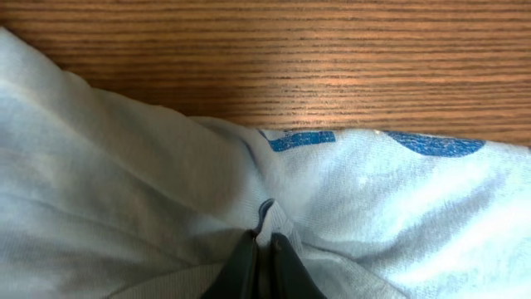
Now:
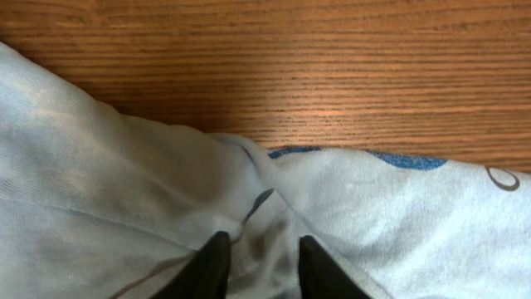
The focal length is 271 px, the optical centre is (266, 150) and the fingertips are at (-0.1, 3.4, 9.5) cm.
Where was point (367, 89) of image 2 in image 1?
[390, 53]
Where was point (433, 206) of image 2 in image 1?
[461, 198]
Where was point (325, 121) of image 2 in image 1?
[340, 91]
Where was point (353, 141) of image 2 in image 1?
[372, 116]
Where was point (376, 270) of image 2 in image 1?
[397, 275]
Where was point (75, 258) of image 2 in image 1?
[42, 257]
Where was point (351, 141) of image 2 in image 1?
[369, 116]
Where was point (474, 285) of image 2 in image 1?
[518, 289]
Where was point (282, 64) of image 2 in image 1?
[288, 21]
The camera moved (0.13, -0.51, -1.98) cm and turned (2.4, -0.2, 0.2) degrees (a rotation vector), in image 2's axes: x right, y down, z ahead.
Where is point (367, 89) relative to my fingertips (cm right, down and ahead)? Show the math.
In image 1: (390, 53)
Lens distortion: small
Without the rotation = (390, 53) rotated by (-2.4, 0.2, -0.2) degrees = (389, 65)
Shift in y = 65 - 89 = -24 px
Pixels from centre = 65 - 150 = -85 px
Depth = (focal length · move down - pixels from centre · move ahead) / shift = (271 · (-0.51) - (-85) · (-1.98)) / (-24) = (-138.21 - 168.3) / (-24) = -306.51 / (-24) = 12.8 cm
Right of the camera = (x - centre x) · depth / focal length = (367 - 266) · 12.8 / 271 = 4.8 cm
Down from the camera = (y - centre y) · depth / focal length = (89 - 150) · 12.8 / 271 = -2.9 cm
Offset = (right, down, depth) - fingertips = (4.8, -2.9, 12.8) - (-0.1, 3.4, 9.5) = (4.9, -6.3, 3.3) cm
Would the fingertips close on that exact spot? no
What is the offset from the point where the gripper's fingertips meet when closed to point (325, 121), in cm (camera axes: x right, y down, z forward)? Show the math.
In image 1: (340, 91)
Lens distortion: small
Without the rotation = (340, 91) rotated by (-2.4, 0.2, -0.2) degrees = (340, 102)
Shift in y = 102 - 121 = -19 px
Pixels from centre = 102 - 150 = -48 px
Depth = (focal length · move down - pixels from centre · move ahead) / shift = (271 · (-0.51) - (-48) · (-1.98)) / (-19) = (-138.21 - 95.04) / (-19) = -233.25 / (-19) = 12.3 cm
Right of the camera = (x - centre x) · depth / focal length = (325 - 266) · 12.3 / 271 = 2.7 cm
Down from the camera = (y - centre y) · depth / focal length = (121 - 150) · 12.3 / 271 = -1.3 cm
Offset = (right, down, depth) - fingertips = (2.7, -1.3, 12.3) - (-0.1, 3.4, 9.5) = (2.8, -4.7, 2.8) cm
Would the fingertips close on that exact spot? no
